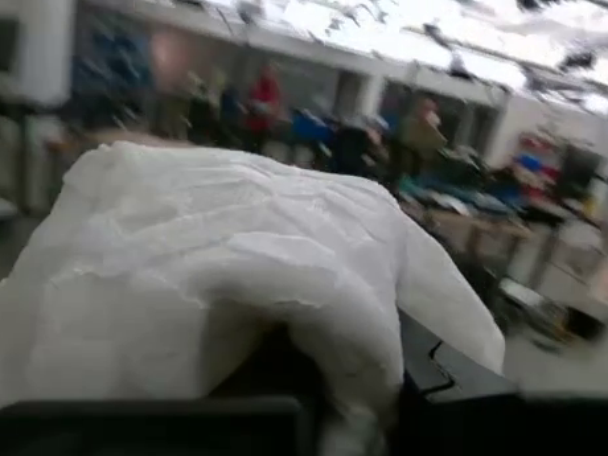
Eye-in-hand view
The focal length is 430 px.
Compute the depth of the spot at pixel (365,13) in camera coordinates. (Unit: m) Number only. -> 4.18
Give me the depth of the spot at pixel (565,16). (Unit: m) Number only. -> 4.03
Along the viewing direction, how far away is the spot at pixel (167,292)? (Unit: m) Number only. -> 0.07
What distance separates the spot at pixel (394,103) from the camera? (Unit: m) Number only. -> 4.43
depth of the spot at pixel (302,98)
(Unit: m) Number only. -> 4.34
The spot at pixel (365,13) from the spot at pixel (167,292), distance? (Unit: m) Number only. -> 4.66
How far back from the lens is the spot at pixel (225,85)? (Unit: m) Number only. -> 4.21
